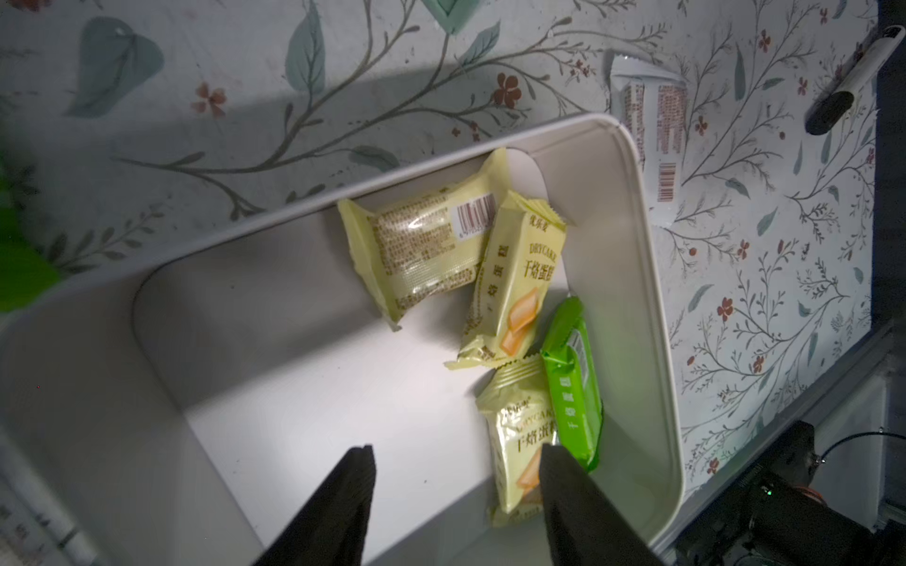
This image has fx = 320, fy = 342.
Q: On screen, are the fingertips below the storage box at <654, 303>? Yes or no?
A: Yes.
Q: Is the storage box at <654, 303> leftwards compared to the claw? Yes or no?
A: no
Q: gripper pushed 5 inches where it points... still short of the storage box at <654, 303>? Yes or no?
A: no
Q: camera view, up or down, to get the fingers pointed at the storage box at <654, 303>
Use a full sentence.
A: In this camera frame, the fingers aim at the storage box at <654, 303> once they move up.
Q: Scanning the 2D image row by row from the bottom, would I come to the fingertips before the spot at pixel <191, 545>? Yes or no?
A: No.
